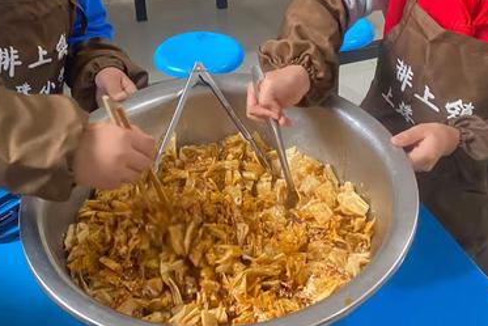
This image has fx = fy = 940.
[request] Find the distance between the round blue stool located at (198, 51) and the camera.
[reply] 8.7 feet
